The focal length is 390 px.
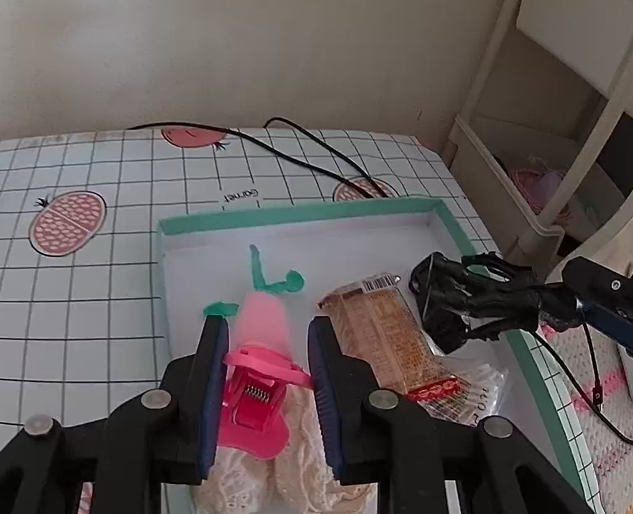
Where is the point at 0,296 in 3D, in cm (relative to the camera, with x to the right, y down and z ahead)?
(-21.9, 3.3, 20.2)

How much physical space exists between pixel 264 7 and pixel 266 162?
17.3 centimetres

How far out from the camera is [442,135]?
54.2 cm

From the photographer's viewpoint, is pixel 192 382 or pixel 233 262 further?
pixel 233 262

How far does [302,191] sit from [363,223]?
0.226 feet

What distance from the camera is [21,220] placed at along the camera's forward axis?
0.799 feet

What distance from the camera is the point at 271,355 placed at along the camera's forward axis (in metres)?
0.112

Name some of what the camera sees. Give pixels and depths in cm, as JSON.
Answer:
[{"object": "pink hair clip", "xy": [257, 385], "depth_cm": 11.1}, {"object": "teal-rimmed tray", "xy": [298, 217], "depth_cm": 28.3}, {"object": "snack packet", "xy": [385, 341], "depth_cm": 20.6}, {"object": "grid cloth", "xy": [15, 300], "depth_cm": 20.5}]

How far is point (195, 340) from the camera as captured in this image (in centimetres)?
22.5

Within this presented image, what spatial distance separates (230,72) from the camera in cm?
39.0

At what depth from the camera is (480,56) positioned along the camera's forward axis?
44.2 centimetres

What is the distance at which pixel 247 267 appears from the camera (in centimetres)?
26.5

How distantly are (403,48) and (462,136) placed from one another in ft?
0.502

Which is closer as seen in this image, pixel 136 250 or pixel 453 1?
pixel 136 250

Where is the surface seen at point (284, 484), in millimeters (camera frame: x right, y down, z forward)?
(-12, 108, 158)

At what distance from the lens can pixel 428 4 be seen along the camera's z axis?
0.373 metres

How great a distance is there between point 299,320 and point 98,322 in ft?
0.434

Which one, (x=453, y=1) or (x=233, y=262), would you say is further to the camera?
(x=453, y=1)
